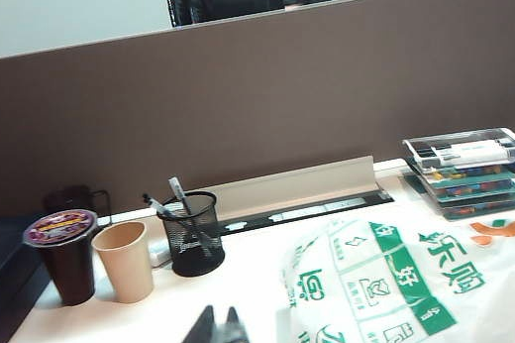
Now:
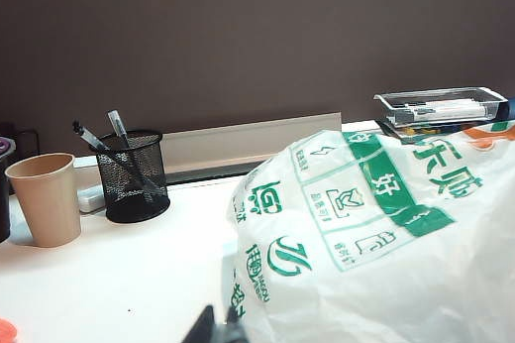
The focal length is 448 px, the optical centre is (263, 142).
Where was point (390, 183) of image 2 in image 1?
[410, 275]
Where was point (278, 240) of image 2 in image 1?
[323, 329]
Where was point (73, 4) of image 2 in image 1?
[132, 83]
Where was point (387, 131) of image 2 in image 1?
[417, 174]
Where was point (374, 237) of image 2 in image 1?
[398, 328]
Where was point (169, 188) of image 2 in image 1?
[223, 239]
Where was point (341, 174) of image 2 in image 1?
[370, 265]
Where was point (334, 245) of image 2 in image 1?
[367, 334]
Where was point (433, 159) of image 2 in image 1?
[444, 255]
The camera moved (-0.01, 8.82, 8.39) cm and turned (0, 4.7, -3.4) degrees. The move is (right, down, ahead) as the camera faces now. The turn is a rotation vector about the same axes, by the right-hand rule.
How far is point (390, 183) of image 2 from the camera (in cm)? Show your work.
In image 1: (410, 275)
Lens distortion: small
Without the rotation = (410, 275) rotated by (0, -4.7, 3.4) degrees = (362, 279)
Parallax in y = 279 - 183 = 96 px
Pixels from centre = 279 - 142 = 137 px
Depth = (focal length * move down - pixels from centre * move ahead) / parallax = (448 * 8.82 - 137 * 8.39) / 96 = (3951.36 - 1149.43) / 96 = 2801.93 / 96 = 29.2 cm
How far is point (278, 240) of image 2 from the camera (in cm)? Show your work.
In image 1: (323, 329)
Lens distortion: small
Without the rotation = (323, 329) rotated by (0, -4.7, 3.4) degrees = (275, 330)
Parallax in y = 330 - 240 = 90 px
Pixels from centre = 330 - 142 = 188 px
Depth = (focal length * move down - pixels from centre * move ahead) / parallax = (448 * 8.82 - 188 * 8.39) / 90 = (3951.36 - 1577.32) / 90 = 2374.04 / 90 = 26.4 cm
